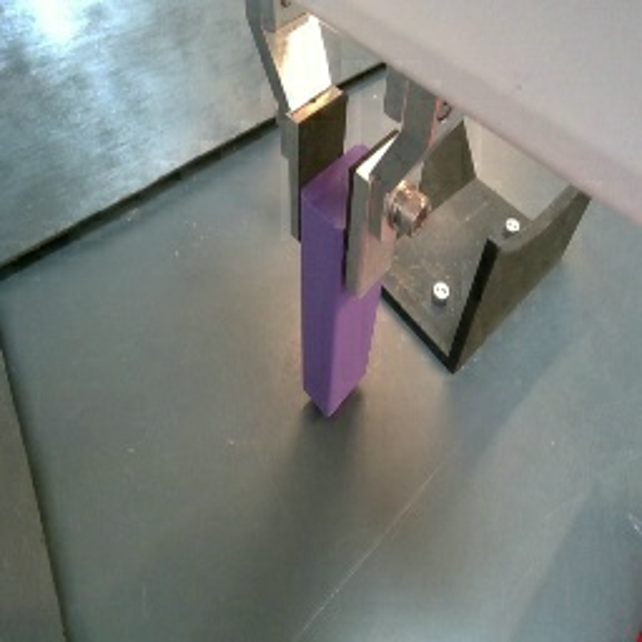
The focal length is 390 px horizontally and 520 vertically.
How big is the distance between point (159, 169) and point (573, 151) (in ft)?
0.99

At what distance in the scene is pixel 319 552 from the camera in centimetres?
18.3

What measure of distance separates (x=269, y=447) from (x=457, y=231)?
0.567 ft

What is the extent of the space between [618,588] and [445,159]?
21.7 centimetres

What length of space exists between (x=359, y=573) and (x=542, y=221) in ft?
0.54

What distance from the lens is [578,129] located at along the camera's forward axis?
0.06 metres

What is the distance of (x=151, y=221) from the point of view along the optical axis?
295mm

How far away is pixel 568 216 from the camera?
0.739 ft

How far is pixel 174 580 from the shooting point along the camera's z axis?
0.583 ft

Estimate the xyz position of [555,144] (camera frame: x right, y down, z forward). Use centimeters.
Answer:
(3.7, -2.1, 6.0)

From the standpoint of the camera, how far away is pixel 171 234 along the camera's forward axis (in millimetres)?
287

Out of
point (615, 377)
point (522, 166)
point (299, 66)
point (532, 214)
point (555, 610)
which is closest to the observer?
point (299, 66)

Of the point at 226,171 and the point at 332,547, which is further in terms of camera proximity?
the point at 226,171

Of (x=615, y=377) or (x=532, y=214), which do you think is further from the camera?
(x=532, y=214)

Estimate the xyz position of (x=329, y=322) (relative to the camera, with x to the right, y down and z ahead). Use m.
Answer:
(0.007, 0.000, 0.167)

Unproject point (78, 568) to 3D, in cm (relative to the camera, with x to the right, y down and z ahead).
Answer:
(-10.9, 8.5, 18.0)

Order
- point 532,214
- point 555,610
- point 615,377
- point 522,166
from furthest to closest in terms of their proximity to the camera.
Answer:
point 522,166 > point 532,214 > point 615,377 > point 555,610

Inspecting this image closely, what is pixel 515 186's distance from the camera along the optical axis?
0.31 metres

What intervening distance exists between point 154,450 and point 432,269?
18.8 cm

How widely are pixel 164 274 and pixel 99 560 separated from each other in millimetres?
139

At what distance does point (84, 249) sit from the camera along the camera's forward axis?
28.1 centimetres

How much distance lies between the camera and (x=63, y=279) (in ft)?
0.88

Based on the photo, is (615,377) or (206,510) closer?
(206,510)
